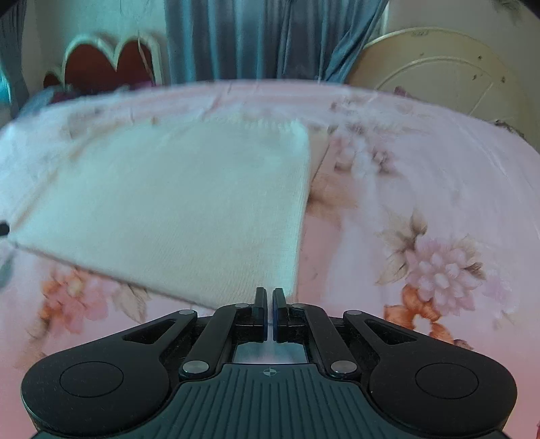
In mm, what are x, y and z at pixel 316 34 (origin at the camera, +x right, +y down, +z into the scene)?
(273, -1168, 1115)

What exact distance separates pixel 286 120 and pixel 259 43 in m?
1.25

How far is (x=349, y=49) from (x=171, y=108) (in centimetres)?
126.9

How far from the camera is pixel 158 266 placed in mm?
180

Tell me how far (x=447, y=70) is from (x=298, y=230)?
1.75 meters

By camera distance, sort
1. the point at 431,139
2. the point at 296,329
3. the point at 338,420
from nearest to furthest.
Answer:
the point at 338,420, the point at 296,329, the point at 431,139

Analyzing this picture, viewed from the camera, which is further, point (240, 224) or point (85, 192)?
point (85, 192)

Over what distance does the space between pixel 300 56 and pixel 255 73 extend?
0.30 m

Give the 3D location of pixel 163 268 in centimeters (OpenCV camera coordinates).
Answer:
(-8.1, 2.7, 17.9)

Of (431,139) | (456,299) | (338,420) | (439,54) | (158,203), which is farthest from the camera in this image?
(439,54)

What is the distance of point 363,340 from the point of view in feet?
0.23

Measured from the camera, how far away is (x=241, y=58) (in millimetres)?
1279

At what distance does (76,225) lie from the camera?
207 mm

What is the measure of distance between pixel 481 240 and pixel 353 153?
193 millimetres

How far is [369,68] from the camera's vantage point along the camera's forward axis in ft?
3.96

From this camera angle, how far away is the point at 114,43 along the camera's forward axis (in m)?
1.17

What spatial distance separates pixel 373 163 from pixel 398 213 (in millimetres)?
92

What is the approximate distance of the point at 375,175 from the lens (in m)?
0.27

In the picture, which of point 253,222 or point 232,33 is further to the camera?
point 232,33

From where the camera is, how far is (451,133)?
373mm

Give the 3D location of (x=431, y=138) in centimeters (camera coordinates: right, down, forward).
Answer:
(27.9, -16.5, 34.8)

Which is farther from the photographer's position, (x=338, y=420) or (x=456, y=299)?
(x=456, y=299)

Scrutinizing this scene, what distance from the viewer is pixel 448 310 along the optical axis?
0.506ft
